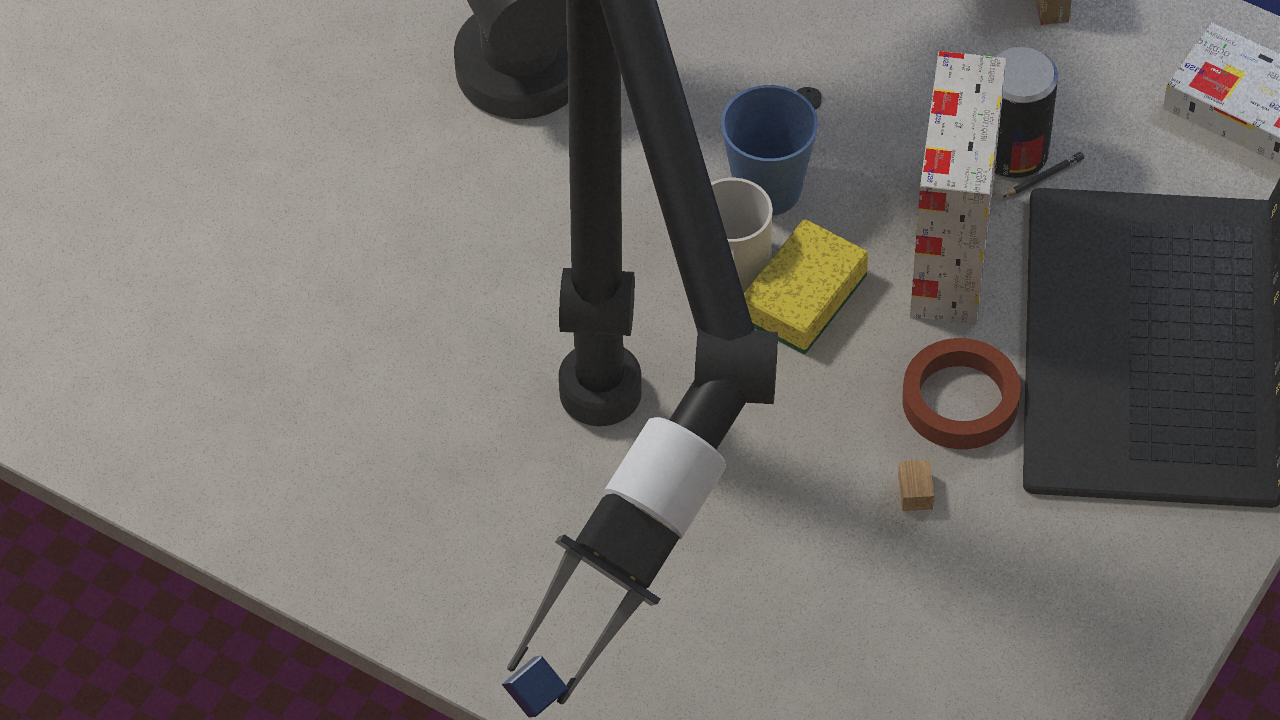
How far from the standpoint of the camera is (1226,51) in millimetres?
3593

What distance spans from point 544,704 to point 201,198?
2.898 ft

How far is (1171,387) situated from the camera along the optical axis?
134.10 inches

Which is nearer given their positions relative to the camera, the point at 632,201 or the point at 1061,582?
the point at 1061,582

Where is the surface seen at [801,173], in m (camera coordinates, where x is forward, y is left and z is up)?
(3.494, -0.149, 0.172)

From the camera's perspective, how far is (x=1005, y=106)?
3.47 m

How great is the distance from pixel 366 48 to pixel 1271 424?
3.096ft

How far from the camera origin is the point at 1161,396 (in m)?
3.40

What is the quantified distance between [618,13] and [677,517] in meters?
0.40

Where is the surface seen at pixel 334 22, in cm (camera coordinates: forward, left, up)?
(367.6, 29.7, 32.8)

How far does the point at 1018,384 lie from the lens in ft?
11.14

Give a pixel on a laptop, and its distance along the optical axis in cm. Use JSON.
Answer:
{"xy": [1153, 347], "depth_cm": 343.0}

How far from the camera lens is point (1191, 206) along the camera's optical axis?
11.553 feet

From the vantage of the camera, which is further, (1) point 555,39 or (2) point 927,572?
(1) point 555,39

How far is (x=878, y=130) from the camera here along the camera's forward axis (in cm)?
359.2

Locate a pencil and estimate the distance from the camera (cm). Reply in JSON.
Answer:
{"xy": [1045, 174], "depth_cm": 355.0}

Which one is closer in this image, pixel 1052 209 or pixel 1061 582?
pixel 1061 582

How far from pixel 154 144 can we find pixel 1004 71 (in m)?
0.82

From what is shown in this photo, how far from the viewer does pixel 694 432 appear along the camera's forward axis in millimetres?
2898
